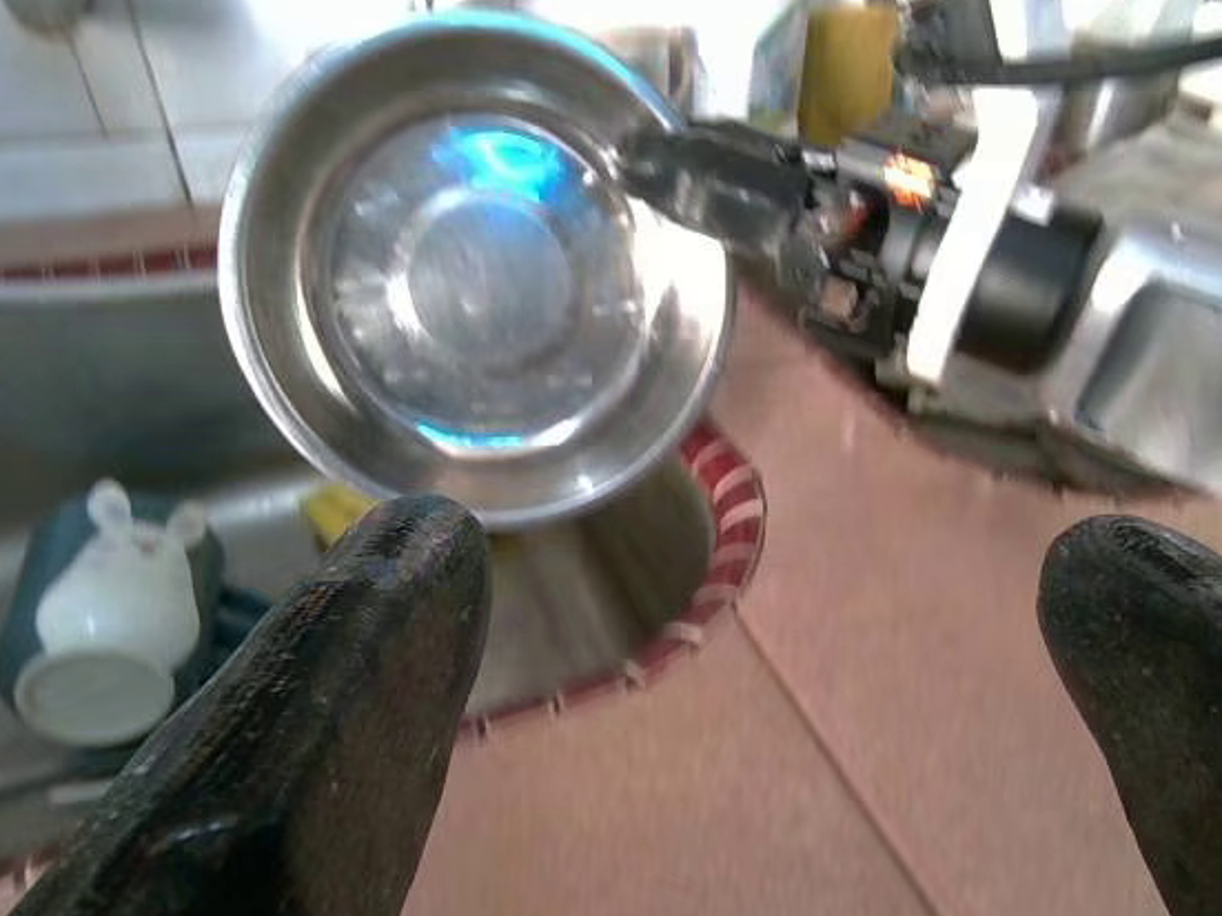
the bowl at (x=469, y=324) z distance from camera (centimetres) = 29
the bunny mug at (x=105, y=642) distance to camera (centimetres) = 36
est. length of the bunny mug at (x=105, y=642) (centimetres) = 11
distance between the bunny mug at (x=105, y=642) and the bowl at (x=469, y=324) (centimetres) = 22
